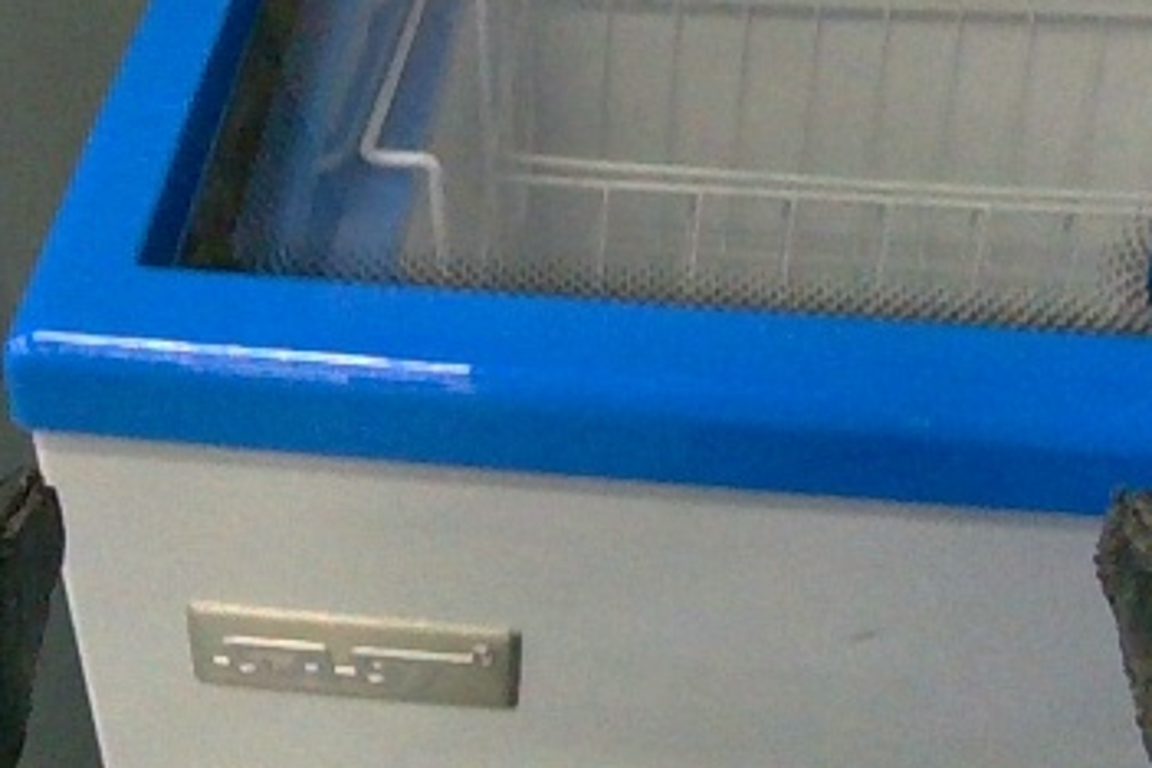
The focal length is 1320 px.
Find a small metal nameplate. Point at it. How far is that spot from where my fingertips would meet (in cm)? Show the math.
Where the fingertips would meet: pixel (576, 528), depth ≈ 10.2 cm
Small metal nameplate: pixel (356, 658), depth ≈ 28.1 cm
Ahead = object depth - fingertip depth = 28.1 - 10.2 = 17.9 cm
Right of the fingertips ≈ -3.1 cm
Down from the fingertips ≈ 6.6 cm
Distance = √(ahead² + right² + down²) = √(17.9² + (-3.1)² + 6.6²) = 19.3 cm
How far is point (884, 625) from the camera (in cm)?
26.0
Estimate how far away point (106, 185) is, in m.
0.273
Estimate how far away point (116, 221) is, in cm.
26.5
